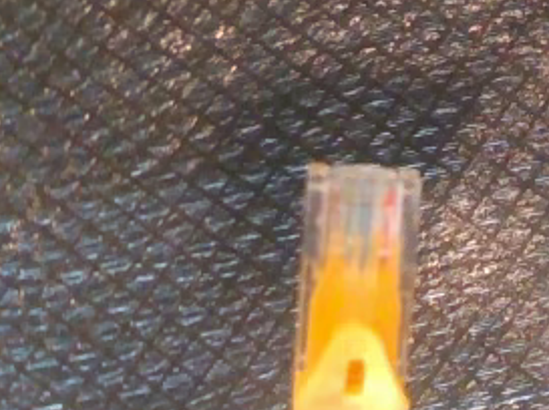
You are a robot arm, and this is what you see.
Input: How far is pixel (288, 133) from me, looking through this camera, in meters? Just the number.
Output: 0.354
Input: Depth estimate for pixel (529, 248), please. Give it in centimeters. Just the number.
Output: 34.2
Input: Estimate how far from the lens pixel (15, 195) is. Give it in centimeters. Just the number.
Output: 36.4
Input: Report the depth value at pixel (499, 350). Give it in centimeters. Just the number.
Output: 34.1
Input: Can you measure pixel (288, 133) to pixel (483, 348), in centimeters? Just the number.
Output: 8.3
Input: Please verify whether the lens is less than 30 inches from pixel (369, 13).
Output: yes
